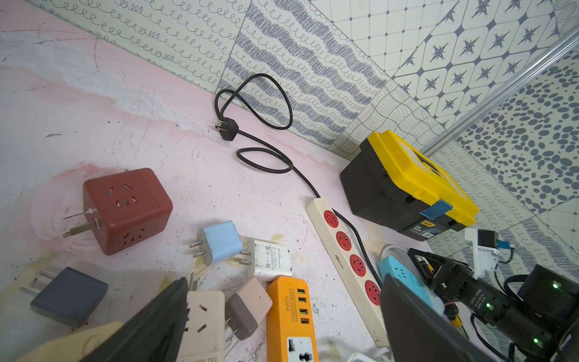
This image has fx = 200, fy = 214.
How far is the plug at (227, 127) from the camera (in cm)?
37.4
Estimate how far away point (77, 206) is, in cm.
21.4
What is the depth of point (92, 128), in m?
0.27
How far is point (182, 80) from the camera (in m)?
0.46
